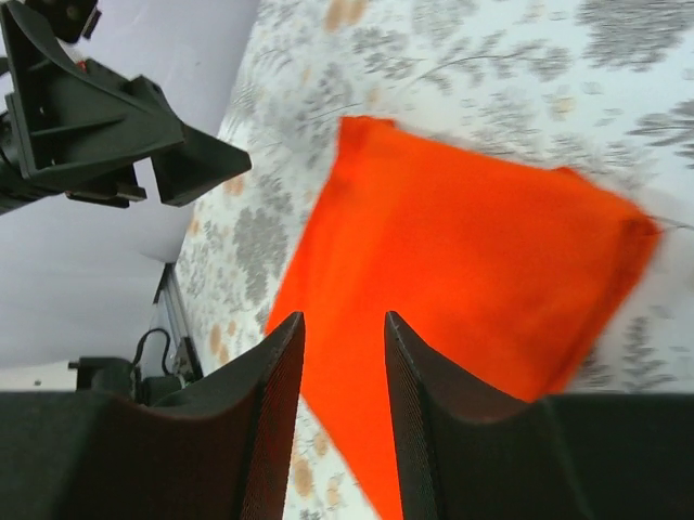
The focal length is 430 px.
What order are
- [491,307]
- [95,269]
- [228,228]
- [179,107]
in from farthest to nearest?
1. [95,269]
2. [179,107]
3. [228,228]
4. [491,307]

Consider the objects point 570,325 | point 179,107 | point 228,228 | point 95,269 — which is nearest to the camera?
point 570,325

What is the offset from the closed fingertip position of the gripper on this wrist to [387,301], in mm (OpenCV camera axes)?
(25, 2, 98)

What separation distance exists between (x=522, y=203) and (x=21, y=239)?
0.741m

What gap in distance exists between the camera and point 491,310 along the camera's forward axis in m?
0.199

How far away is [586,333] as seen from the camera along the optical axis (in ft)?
0.570

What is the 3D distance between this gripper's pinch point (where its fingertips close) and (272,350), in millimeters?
48

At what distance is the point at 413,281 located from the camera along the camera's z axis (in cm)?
23.7

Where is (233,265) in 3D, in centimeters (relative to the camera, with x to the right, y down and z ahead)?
(-14.3, 0.1, 53.6)

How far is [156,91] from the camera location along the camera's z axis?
323 mm

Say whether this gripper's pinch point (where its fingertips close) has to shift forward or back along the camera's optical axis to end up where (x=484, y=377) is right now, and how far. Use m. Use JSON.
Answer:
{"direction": "forward", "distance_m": 0.047}

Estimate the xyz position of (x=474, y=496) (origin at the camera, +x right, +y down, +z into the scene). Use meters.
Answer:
(0.015, 0.028, 0.051)

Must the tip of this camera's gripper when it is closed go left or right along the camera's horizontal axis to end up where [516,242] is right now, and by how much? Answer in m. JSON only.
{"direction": "right", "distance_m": 0.079}

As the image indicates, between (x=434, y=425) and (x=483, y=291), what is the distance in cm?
15.4

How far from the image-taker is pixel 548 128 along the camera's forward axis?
0.718 feet

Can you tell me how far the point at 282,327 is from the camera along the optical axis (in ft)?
0.405

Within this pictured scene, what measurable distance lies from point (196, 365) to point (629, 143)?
0.565 m

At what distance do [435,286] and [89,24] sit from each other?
11.81 inches

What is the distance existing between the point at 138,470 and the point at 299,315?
0.107 m

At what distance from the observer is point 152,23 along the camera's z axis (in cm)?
58.8

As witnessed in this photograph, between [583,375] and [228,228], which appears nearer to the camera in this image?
[583,375]

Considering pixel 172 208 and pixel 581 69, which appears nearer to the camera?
pixel 581 69

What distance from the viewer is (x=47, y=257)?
681 millimetres

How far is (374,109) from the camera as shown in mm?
343

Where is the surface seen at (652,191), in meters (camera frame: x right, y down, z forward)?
(0.128, -0.031, 0.177)

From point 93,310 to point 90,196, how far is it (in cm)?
59.7

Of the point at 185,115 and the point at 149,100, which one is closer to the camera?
the point at 149,100
